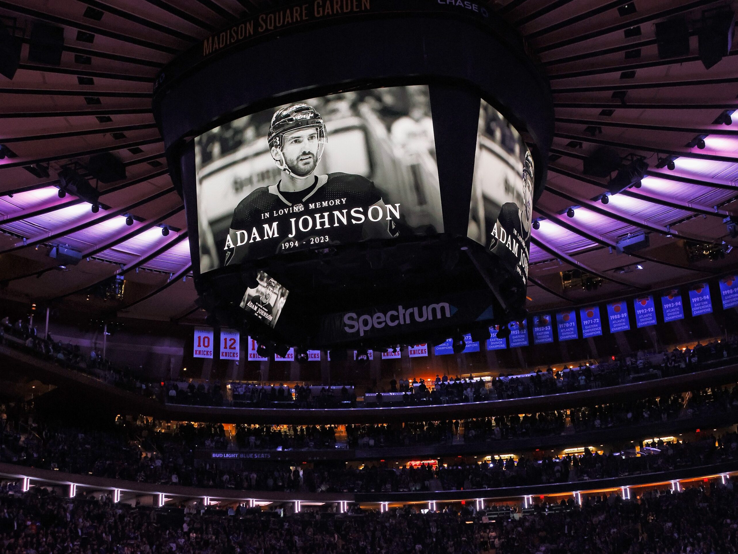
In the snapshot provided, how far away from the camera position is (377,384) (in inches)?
1890

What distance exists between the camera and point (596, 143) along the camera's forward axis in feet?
70.5

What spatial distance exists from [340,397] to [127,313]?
1259 centimetres

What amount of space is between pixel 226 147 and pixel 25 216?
11732 mm

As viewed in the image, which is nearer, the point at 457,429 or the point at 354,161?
the point at 354,161

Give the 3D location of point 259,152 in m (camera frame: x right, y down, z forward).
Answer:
(-2.28, -2.59, 16.09)

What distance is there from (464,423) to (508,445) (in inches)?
117

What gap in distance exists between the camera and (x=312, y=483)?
130 ft

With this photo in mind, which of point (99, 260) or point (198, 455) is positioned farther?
point (198, 455)

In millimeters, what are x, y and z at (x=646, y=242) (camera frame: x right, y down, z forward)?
(10173, -1247, 28281)

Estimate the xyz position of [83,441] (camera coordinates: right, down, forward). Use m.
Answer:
(-12.92, 7.45, 34.88)

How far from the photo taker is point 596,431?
41125 mm

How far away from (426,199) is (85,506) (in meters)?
19.5

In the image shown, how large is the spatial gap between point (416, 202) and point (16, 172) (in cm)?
1373

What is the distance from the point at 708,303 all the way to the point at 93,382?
1285 inches

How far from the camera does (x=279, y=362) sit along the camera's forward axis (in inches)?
1881

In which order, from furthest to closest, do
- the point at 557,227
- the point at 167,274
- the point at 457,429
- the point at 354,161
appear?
1. the point at 457,429
2. the point at 167,274
3. the point at 557,227
4. the point at 354,161

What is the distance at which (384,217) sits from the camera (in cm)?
1518

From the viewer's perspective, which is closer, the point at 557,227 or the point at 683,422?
the point at 557,227

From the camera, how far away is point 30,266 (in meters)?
33.9

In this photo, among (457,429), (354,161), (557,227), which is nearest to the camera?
(354,161)

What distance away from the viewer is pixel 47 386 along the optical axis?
36125 millimetres

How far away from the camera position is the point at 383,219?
49.8 feet
